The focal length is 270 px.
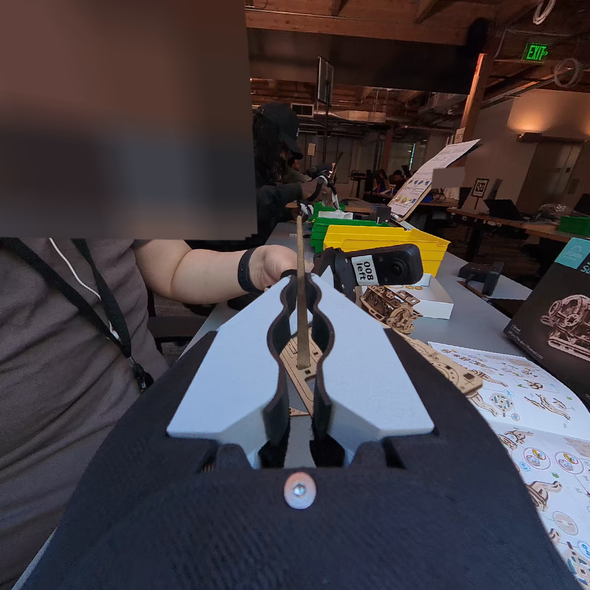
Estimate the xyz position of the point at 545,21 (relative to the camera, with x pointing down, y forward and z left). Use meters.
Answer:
(-4.037, 4.004, -3.708)

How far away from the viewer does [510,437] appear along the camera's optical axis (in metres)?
0.261

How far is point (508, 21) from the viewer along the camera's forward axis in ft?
12.650

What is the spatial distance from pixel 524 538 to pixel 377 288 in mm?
404

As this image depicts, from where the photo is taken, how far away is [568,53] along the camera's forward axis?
422.5 cm

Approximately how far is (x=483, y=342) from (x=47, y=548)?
532mm

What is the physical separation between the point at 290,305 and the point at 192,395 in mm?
64

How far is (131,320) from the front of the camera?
1.188 feet

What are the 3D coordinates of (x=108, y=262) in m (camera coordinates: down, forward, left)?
(-0.036, 0.323, 0.213)

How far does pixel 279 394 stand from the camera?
0.073m

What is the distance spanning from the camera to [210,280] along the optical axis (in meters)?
0.443

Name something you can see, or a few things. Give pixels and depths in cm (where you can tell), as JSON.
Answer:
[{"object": "kit box", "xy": [578, 327], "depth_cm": 33.8}, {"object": "part-built wooden model", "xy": [388, 306], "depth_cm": 39.6}, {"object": "thin wooden stick", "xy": [300, 292]}, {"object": "white tray", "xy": [434, 299]}, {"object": "open instruction booklet", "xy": [543, 433], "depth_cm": 27.0}]

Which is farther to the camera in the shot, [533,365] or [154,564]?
[533,365]

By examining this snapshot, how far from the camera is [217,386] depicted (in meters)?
0.075

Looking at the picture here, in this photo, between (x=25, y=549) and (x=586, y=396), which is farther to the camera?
(x=586, y=396)

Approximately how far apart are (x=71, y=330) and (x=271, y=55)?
566.3cm

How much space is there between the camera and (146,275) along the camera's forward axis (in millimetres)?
466

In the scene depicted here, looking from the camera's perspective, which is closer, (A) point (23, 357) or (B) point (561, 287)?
(A) point (23, 357)
